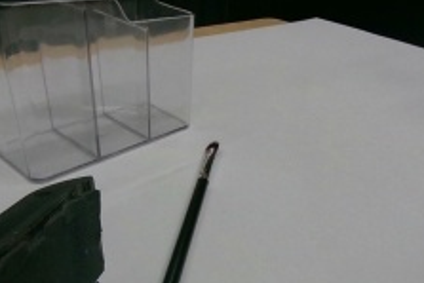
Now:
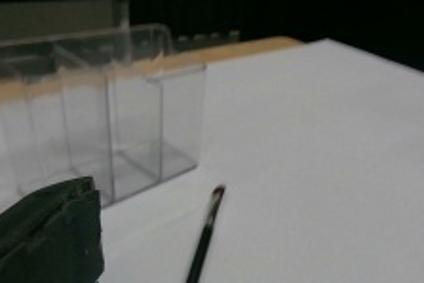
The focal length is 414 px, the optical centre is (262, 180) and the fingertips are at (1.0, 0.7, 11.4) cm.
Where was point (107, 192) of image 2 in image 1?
[92, 151]
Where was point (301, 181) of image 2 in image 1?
[298, 138]
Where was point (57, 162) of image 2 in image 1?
[38, 124]
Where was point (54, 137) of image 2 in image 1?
[34, 102]
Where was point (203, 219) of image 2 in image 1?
[197, 172]
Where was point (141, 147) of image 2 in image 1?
[128, 109]
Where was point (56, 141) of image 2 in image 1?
[36, 105]
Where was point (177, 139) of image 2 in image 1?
[166, 102]
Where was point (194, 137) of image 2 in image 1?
[184, 100]
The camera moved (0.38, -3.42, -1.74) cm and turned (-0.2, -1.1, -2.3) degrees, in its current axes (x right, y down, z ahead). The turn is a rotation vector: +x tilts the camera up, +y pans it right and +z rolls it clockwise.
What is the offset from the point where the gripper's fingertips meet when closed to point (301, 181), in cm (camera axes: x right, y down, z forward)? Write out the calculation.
Same point in image 1: (298, 138)
Lens distortion: small
Without the rotation = (298, 138) rotated by (0.2, 1.1, 2.3) degrees = (308, 138)
Shift in y = 138 − 181 = -43 px
Pixels from centre = 138 − 180 = -42 px
Depth = (focal length × move down − pixels from centre × move ahead) ÷ shift = (414 × (-3.42) − (-42) × (-1.74)) ÷ (-43) = (-1415.88 − 73.08) ÷ (-43) = -1488.96 ÷ (-43) = 34.6 cm
Right of the camera = (x − centre x) × depth ÷ focal length = (301 − 262) × 34.6 ÷ 414 = 3.3 cm
Down from the camera = (y − centre y) × depth ÷ focal length = (181 − 180) × 34.6 ÷ 414 = 0.1 cm
Offset = (right, down, depth) − fingertips = (3.3, 0.1, 34.6) − (1.0, 0.7, 11.4) = (2.3, -0.6, 23.2) cm
Between the fingers? no
